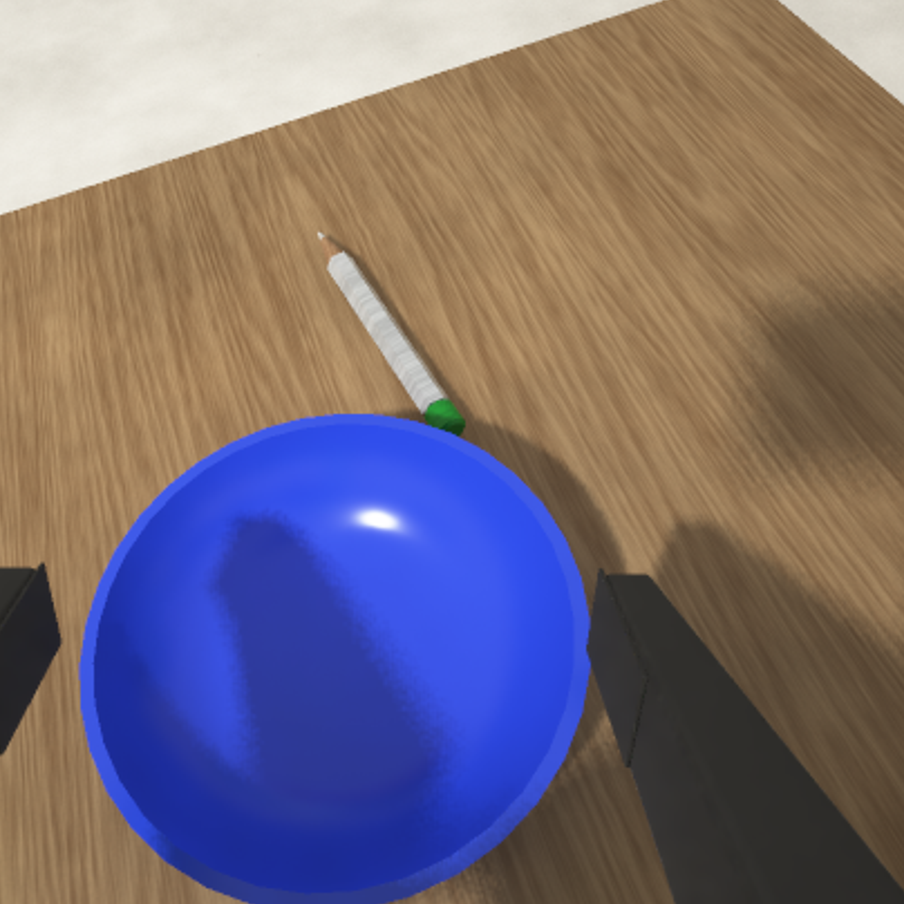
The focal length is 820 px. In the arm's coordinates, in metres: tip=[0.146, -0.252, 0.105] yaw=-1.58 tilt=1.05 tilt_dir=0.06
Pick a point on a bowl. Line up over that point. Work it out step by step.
Bowl: pixel (334, 663)
Going straight down, the gripper lands at: (358, 688)
Error right in the picture ≈ -0.005 m
Error up in the picture ≈ 0.006 m
Picture right, in the arm's axes = (cos(yaw), sin(yaw)) = (cos(-1.58), sin(-1.58)) = (-0.009, -1.000)
Picture up, in the arm's axes = (-sin(yaw), cos(yaw)) = (1.000, -0.009)
Move = error right × picture right + error up × picture up = -0.005 × (-0.009, -1.000) + 0.006 × (1.000, -0.009) = (0.006, 0.005) m
Goal = tip + move = (0.146, -0.252) + (0.006, 0.005) = (0.152, -0.247) m
Distance to move = √(0.006² + 0.005²) = 0.008 m
Lined up already (within 0.02 m)? 0.008 < 0.02, so yes
